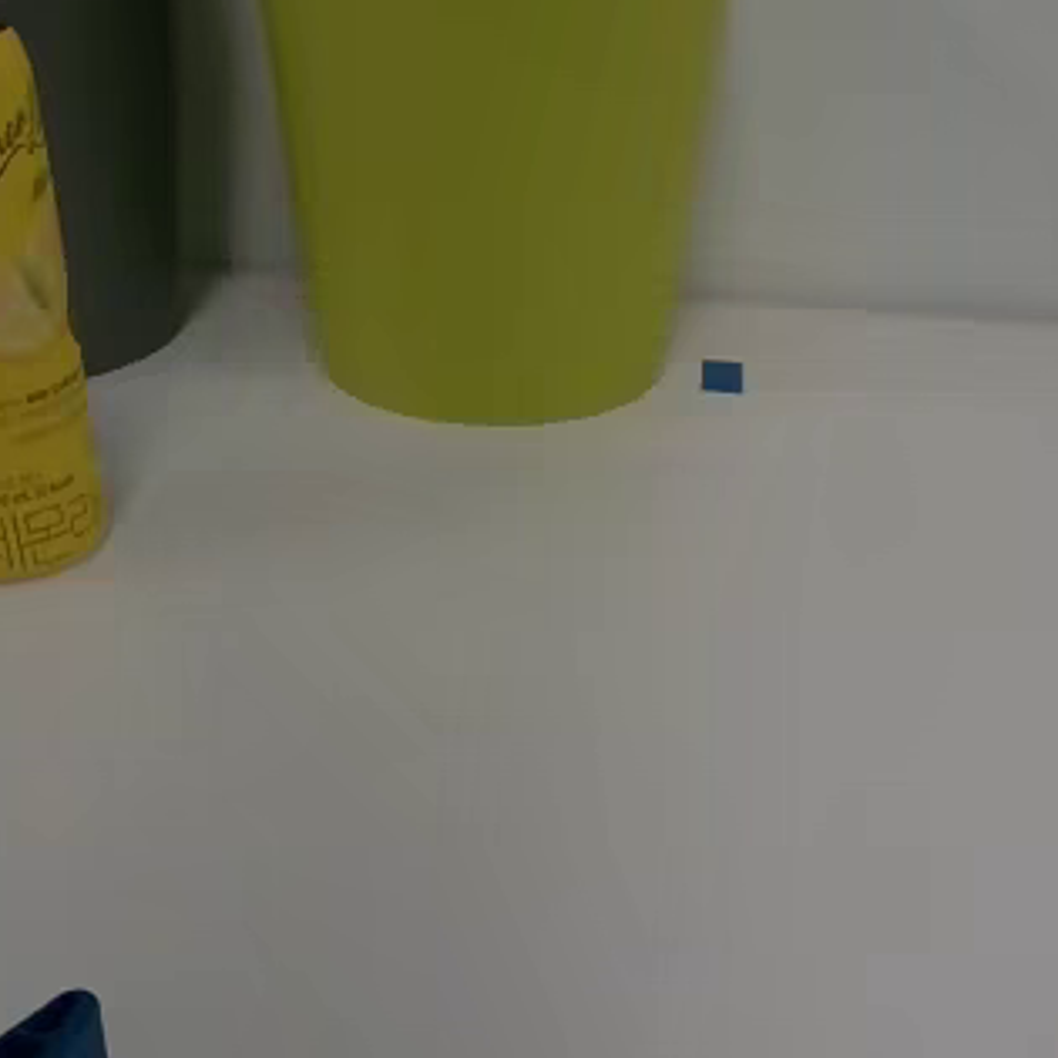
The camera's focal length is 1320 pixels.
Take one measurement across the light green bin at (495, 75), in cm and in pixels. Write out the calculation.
Actual span ≈ 16.4 cm
Opposite edges: (281, 92), (704, 113)
Apparent span = sqrt((704 - 281)^2 + (113 - 92)^2) = 424 px
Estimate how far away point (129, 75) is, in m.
0.522
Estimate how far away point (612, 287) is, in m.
0.528
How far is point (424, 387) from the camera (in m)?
0.541
